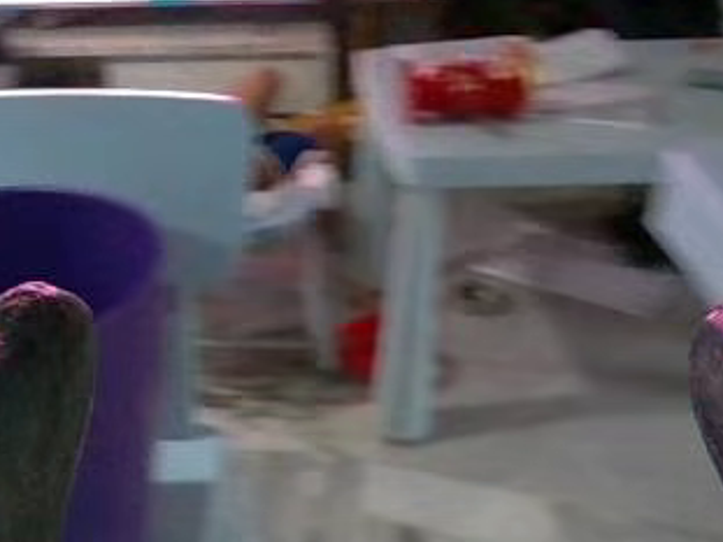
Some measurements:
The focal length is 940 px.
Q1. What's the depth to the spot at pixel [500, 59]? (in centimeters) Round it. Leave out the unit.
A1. 127

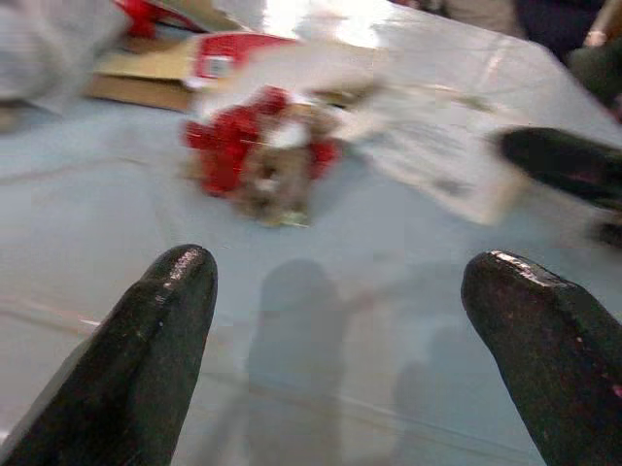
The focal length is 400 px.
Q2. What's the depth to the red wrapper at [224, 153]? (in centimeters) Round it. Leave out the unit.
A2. 15

